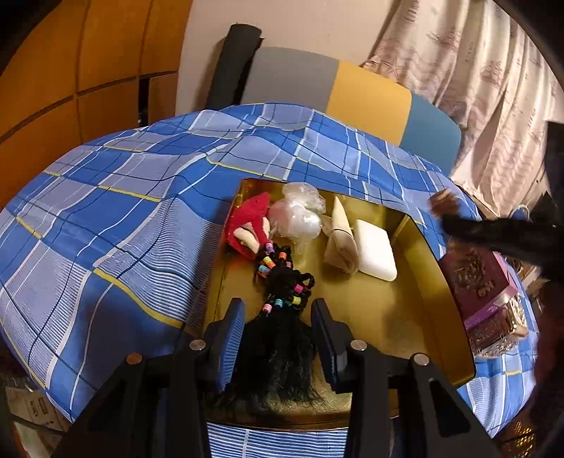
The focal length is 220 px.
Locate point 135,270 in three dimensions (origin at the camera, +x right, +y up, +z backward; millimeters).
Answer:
(-156, -27, -201)

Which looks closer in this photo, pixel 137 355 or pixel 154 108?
pixel 137 355

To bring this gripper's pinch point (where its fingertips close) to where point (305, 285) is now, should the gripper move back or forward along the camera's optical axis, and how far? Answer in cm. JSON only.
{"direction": "forward", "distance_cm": 6.6}

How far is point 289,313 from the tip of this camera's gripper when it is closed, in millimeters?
59

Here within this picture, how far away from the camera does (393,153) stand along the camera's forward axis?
760 millimetres

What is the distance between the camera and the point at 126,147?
410 millimetres

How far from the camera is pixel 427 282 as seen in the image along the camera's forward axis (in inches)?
9.96

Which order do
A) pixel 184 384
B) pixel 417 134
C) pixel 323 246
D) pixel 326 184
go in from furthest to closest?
pixel 417 134 > pixel 326 184 > pixel 323 246 > pixel 184 384

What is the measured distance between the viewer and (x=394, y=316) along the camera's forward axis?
0.757ft

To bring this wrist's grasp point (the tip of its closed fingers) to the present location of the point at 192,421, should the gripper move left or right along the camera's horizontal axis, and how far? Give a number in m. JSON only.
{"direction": "left", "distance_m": 0.023}

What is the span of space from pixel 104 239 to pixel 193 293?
0.152 m

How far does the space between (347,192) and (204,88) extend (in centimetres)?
118.0

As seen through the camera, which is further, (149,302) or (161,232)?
(161,232)

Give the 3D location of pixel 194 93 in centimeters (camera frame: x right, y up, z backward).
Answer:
(-51.0, 94.3, -102.6)

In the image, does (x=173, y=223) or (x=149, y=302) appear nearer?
(x=149, y=302)

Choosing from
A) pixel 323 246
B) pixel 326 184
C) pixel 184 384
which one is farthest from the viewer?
pixel 326 184

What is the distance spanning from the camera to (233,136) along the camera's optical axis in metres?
0.515

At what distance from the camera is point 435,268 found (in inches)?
9.57

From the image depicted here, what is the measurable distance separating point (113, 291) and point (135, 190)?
0.703ft

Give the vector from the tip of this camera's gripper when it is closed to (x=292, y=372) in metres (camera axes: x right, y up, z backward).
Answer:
(0.013, -0.066, -0.020)

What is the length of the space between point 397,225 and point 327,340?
32.0cm

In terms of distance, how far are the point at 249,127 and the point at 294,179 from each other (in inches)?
12.62

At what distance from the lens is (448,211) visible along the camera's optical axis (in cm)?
14.1

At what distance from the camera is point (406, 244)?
312mm

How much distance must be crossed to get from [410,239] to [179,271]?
0.336 metres

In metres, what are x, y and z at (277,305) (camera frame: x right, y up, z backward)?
(0.001, -0.052, -0.186)

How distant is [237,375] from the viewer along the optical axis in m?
0.142
